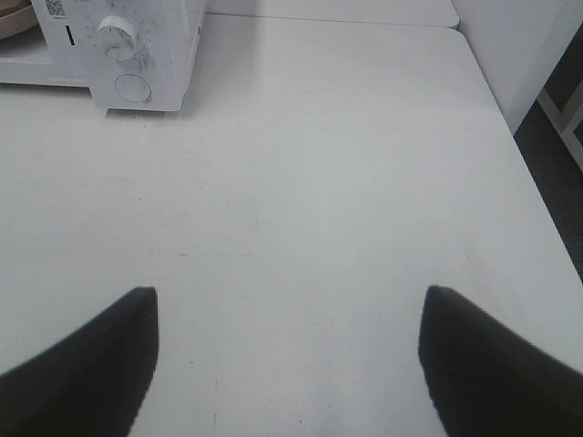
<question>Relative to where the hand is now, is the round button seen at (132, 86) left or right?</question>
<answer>left</answer>
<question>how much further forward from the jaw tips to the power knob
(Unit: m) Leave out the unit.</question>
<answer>0.346</answer>
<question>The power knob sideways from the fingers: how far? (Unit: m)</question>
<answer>left by 0.149</answer>
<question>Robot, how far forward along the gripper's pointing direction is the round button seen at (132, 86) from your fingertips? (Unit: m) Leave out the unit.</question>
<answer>0.395</answer>
